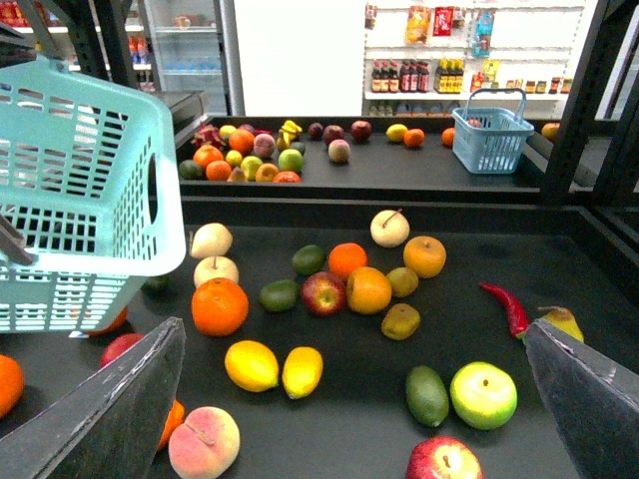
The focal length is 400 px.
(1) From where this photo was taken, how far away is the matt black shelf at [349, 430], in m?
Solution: I'd say 0.544 metres.
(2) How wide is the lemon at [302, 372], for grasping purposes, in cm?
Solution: About 5.9 centimetres across.
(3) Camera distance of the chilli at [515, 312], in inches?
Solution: Depth: 28.3 inches.
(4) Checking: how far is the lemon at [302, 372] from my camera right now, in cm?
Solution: It's about 57.7 centimetres away.
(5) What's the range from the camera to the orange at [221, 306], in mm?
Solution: 659 millimetres or so.
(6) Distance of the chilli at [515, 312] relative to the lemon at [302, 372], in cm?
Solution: About 41.2 centimetres, straight-line.
